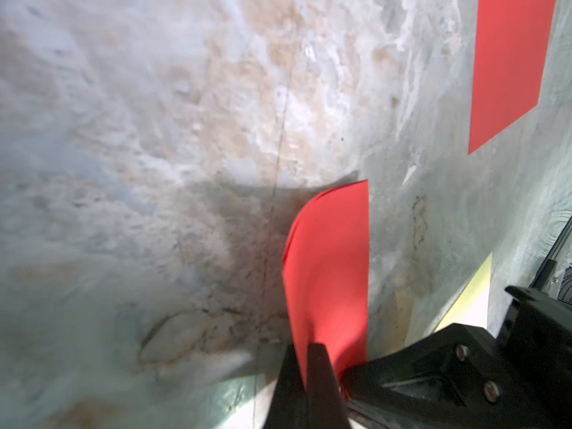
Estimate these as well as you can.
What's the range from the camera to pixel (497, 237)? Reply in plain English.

The z-distance from the camera to pixel (497, 237) is 21.0cm.

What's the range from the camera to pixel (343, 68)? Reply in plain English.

The z-distance from the camera to pixel (343, 68) is 8.1cm.

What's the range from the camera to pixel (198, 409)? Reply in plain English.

The z-distance from the camera to pixel (198, 409) is 8.0cm.

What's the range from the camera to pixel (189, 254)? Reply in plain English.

The z-distance from the camera to pixel (189, 254) is 6.8cm.

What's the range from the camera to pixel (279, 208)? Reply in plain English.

The z-distance from the camera to pixel (279, 208) is 7.9cm.

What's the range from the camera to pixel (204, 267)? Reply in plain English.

The z-distance from the camera to pixel (204, 267) is 7.1cm.

